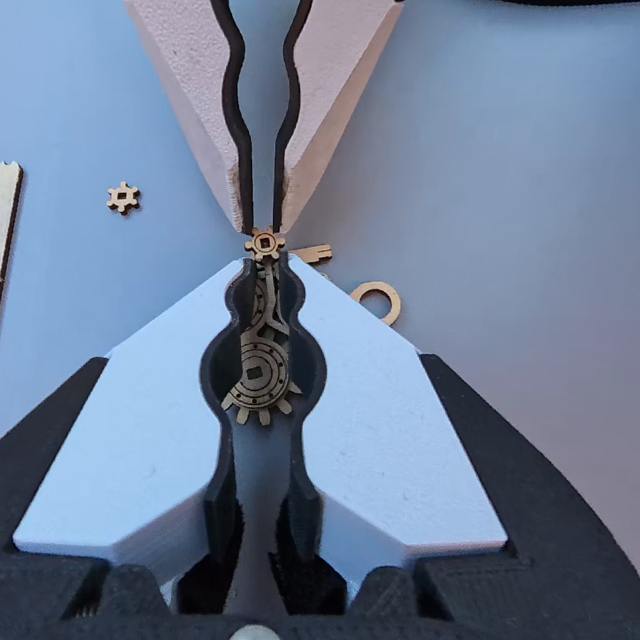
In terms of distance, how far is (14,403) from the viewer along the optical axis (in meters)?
0.153

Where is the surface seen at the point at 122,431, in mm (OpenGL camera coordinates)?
(-32, -18, -78)

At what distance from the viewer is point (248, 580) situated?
0.469ft

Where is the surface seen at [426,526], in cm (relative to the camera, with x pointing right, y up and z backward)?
(1.3, -2.7, -6.9)

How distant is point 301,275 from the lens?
12.0 cm

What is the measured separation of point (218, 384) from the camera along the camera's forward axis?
10.2cm

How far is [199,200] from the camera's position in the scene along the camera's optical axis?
17.4cm

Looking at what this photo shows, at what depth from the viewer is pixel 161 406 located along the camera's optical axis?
83 mm

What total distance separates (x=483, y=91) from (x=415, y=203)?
2.06 inches

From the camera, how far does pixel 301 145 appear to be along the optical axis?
0.127m

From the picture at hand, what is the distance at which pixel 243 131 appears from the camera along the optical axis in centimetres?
13.0

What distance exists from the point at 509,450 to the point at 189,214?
5.19 inches

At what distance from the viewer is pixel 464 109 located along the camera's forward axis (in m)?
0.186

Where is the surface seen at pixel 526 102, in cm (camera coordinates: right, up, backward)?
(7.3, 7.9, -18.7)
